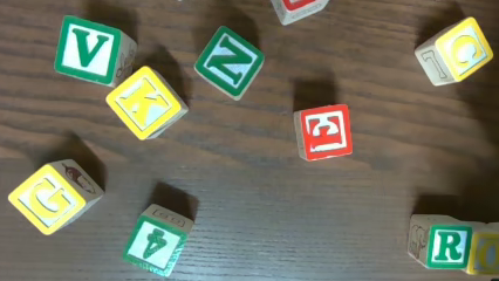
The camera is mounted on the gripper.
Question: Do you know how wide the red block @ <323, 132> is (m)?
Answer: 0.032 m

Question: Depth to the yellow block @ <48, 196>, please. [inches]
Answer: 8.2 in

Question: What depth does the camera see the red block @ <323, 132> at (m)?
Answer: 0.227 m

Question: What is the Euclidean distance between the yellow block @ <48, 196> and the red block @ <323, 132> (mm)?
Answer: 159 mm

